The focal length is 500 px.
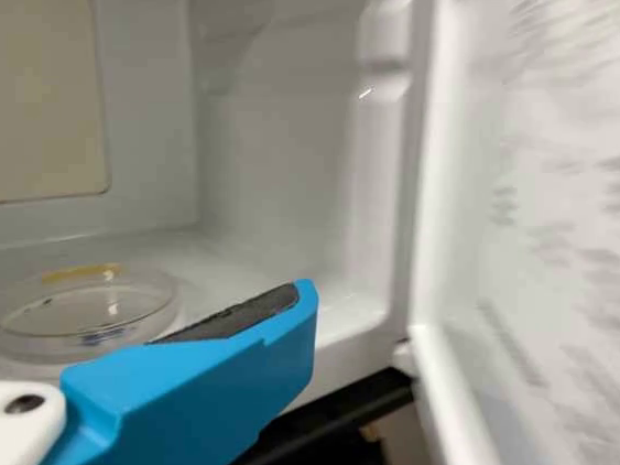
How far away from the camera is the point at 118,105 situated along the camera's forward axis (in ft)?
1.386

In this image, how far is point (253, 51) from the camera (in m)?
0.370

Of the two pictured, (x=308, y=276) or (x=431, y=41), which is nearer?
(x=431, y=41)

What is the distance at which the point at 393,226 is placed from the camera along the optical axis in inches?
11.11

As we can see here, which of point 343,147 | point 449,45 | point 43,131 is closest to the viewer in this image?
point 449,45

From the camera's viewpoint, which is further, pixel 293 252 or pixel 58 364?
pixel 293 252

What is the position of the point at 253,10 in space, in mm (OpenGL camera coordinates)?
(-41, 162, -362)

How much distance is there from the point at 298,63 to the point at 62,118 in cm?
21.0

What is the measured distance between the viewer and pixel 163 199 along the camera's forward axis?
18.21 inches

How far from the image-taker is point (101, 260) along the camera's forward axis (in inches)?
15.79

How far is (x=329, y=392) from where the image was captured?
0.283 meters

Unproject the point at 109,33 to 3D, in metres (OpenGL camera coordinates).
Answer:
(-0.164, 0.163, -0.405)

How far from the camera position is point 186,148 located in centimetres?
45.7

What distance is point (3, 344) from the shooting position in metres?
0.255

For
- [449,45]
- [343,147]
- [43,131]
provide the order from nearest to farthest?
1. [449,45]
2. [343,147]
3. [43,131]

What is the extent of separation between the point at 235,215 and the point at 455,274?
9.25 inches

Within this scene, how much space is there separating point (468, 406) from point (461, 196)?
92 mm

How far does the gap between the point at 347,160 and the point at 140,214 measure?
238mm

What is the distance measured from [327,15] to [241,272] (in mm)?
199

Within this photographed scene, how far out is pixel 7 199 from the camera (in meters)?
0.405

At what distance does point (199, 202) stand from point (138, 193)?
5.6 cm

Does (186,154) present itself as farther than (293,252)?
Yes

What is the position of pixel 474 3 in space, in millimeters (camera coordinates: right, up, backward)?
(74, 104, -226)
